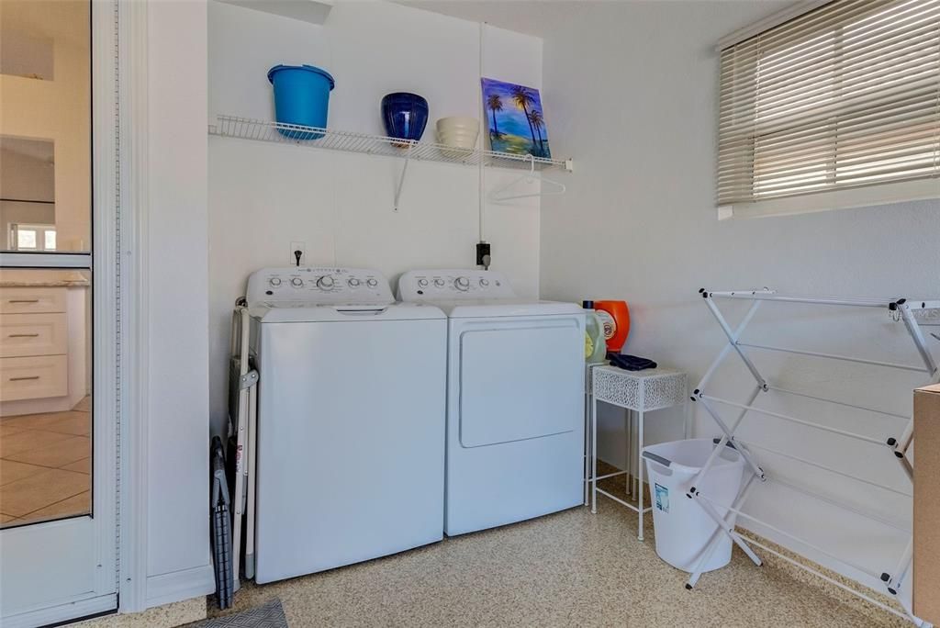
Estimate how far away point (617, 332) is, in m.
2.471
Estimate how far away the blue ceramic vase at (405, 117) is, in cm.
250.6
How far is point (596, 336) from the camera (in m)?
2.414
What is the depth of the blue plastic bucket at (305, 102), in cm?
224.6
